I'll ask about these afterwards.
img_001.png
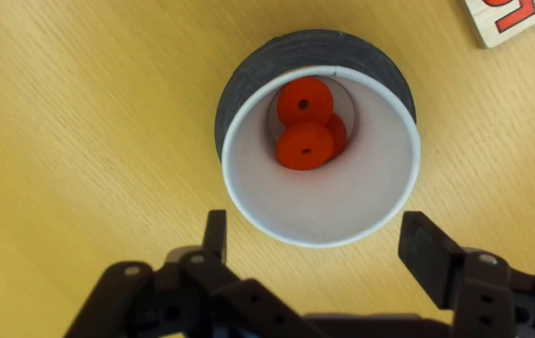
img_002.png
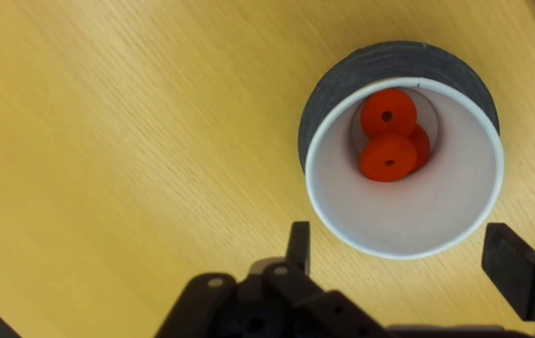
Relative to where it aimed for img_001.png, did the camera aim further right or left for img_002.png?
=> Left.
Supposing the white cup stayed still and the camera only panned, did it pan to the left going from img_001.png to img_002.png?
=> Yes.
